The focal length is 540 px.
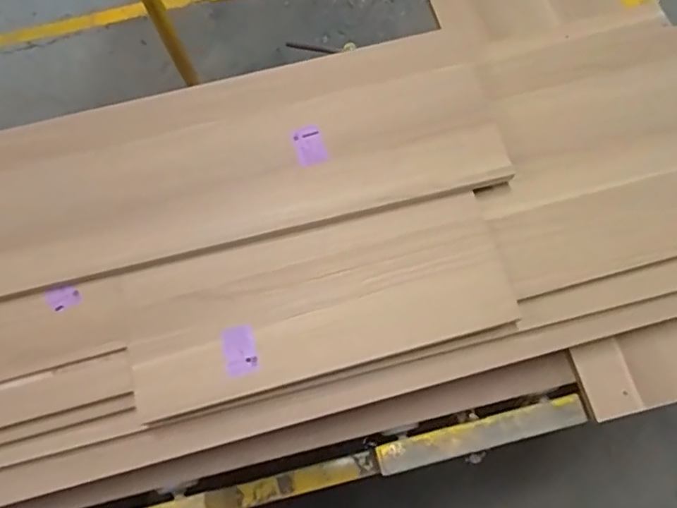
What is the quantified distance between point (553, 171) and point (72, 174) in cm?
65.9

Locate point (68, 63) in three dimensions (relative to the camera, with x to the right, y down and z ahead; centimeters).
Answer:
(-89.8, -63.3, 178.2)

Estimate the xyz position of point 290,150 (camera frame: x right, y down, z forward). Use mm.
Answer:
(-66, -142, 740)

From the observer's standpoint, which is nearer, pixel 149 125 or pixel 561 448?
pixel 149 125

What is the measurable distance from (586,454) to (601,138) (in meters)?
0.837

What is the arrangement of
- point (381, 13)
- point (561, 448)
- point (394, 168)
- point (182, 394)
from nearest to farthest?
point (182, 394) → point (394, 168) → point (561, 448) → point (381, 13)

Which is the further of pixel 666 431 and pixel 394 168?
pixel 666 431

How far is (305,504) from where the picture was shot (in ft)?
3.940

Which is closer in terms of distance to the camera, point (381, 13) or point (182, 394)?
point (182, 394)

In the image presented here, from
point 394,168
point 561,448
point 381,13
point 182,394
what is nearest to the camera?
point 182,394

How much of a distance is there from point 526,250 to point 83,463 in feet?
2.082

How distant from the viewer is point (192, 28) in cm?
177.1

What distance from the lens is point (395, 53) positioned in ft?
2.520

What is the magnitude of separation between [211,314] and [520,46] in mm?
603

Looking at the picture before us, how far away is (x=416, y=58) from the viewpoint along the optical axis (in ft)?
2.503

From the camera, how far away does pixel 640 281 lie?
2.284 ft

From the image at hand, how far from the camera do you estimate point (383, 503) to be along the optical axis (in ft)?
4.005

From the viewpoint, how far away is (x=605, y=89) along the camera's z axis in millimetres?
775

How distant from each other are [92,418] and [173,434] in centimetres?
10.1

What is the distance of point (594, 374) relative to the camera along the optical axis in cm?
73.5

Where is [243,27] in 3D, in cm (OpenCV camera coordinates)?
(-31.9, -76.1, 180.6)

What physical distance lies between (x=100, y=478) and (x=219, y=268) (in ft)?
1.024

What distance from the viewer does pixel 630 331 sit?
2.418 feet
